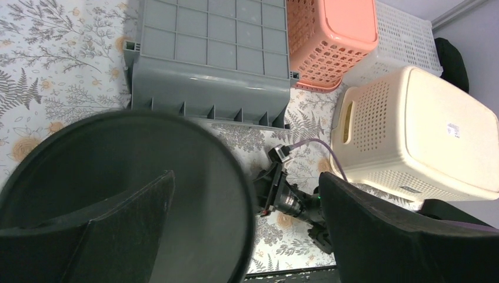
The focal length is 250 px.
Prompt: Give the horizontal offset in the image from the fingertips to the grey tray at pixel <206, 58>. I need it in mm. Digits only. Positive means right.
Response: -68

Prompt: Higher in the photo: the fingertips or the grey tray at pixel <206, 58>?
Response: the grey tray at pixel <206, 58>

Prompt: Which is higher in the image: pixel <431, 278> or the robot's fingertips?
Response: the robot's fingertips

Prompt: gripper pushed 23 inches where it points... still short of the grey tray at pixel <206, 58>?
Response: no

